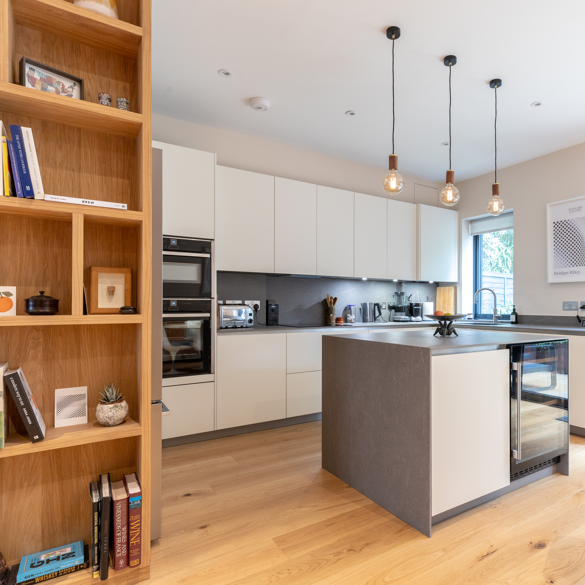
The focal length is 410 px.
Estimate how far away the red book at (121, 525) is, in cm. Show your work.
Edges: (119, 480), (120, 570)
Physical size ≈ 33.7 cm
Apparent size = sqrt((120 - 119)^2 + (570 - 480)^2) = 90 px
Distance from the camera = focal length * physical size / apparent size = 410 * 33.7 / 90 = 153.5 cm
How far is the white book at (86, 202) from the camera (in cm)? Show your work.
Edges: (44, 196), (127, 207)
Physical size ≈ 30.7 cm
Apparent size = sqrt((127 - 44)^2 + (207 - 196)^2) = 84 px
Distance from the camera = focal length * physical size / apparent size = 410 * 30.7 / 84 = 149.8 cm
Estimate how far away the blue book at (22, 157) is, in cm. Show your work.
Edges: (13, 124), (27, 197)
Physical size ≈ 25.5 cm
Apparent size = sqrt((27 - 13)^2 + (197 - 124)^2) = 74 px
Distance from the camera = focal length * physical size / apparent size = 410 * 25.5 / 74 = 141.3 cm
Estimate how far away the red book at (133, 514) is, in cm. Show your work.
Edges: (131, 474), (136, 566)
Physical size ≈ 35.7 cm
Apparent size = sqrt((136 - 131)^2 + (566 - 474)^2) = 92 px
Distance from the camera = focal length * physical size / apparent size = 410 * 35.7 / 92 = 159.1 cm
